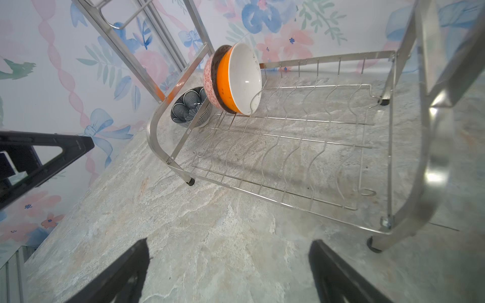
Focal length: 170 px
Input: what's the in-plane offset to the orange bowl at pixel (223, 71) from the tool tip's line
[inches]
Output: 0.3 inches left and 2.9 inches up, then it's aligned.
Input: Teleop check — nudging the hand 20 inches forward, would it still be short of the white bowl at pixel (245, 71)?
Output: No.
Input: In the wrist view, how should the gripper be shifted to sit in line with the white bowl at pixel (245, 71) (inches)?
Output: I'd say 1.3 inches right and 2.8 inches up.
Input: Would the hand remain short of the orange bowl at pixel (223, 71) following a 5 inches forward move along its axis?
Output: Yes.
